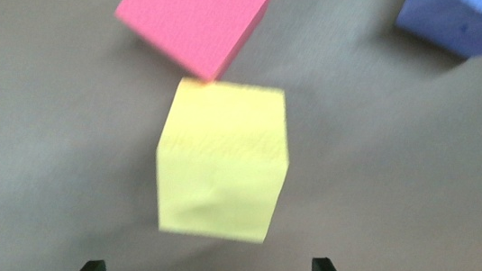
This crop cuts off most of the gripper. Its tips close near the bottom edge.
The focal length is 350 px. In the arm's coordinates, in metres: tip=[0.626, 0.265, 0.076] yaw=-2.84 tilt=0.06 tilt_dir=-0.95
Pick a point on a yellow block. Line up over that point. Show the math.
Yellow block: at (222, 149)
Going straight down, the gripper lands at: (214, 240)
Error right in the picture ≈ 0.006 m
Error up in the picture ≈ 0.055 m
Picture right, in the arm's axes = (cos(yaw), sin(yaw)) = (cos(-2.84), sin(-2.84)) = (-0.955, -0.297)
Picture up, in the arm's axes = (-sin(yaw), cos(yaw)) = (0.297, -0.955)
Move = error right · picture right + error up · picture up = 0.006 · (-0.955, -0.297) + 0.055 · (0.297, -0.955) = (0.011, -0.054) m
Target = tip + move = (0.626, 0.265) + (0.011, -0.054) = (0.637, 0.211) m
Length of the move = √(0.011² + (-0.054)²) = 0.055 m
Lined up before the move (within 0.02 m)? 0.055 ≥ 0.02, so no
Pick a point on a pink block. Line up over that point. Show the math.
Pink block: at (196, 1)
Going straight down, the gripper lands at: (214, 240)
Error right in the picture ≈ -0.007 m
Error up in the picture ≈ 0.128 m
Picture right, in the arm's axes = (cos(yaw), sin(yaw)) = (cos(-2.84), sin(-2.84)) = (-0.955, -0.297)
Picture up, in the arm's axes = (-sin(yaw), cos(yaw)) = (0.297, -0.955)
Move = error right · picture right + error up · picture up = -0.007 · (-0.955, -0.297) + 0.128 · (0.297, -0.955) = (0.045, -0.120) m
Target = tip + move = (0.626, 0.265) + (0.045, -0.120) = (0.671, 0.145) m
Length of the move = √(0.045² + (-0.120)²) = 0.128 m
Lined up before the move (within 0.02 m)? 0.128 ≥ 0.02, so no
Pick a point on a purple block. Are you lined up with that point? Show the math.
Purple block: at (462, 3)
Going straight down, the gripper lands at: (214, 240)
Error right in the picture ≈ 0.129 m
Error up in the picture ≈ 0.126 m
Picture right, in the arm's axes = (cos(yaw), sin(yaw)) = (cos(-2.84), sin(-2.84)) = (-0.955, -0.297)
Picture up, in the arm's axes = (-sin(yaw), cos(yaw)) = (0.297, -0.955)
Move = error right · picture right + error up · picture up = 0.129 · (-0.955, -0.297) + 0.126 · (0.297, -0.955) = (-0.086, -0.159) m
Target = tip + move = (0.626, 0.265) + (-0.086, -0.159) = (0.540, 0.106) m
Length of the move = √((-0.086)² + (-0.159)²) = 0.181 m
Lined up (within 0.02 m)? 0.181 ≥ 0.02, so no
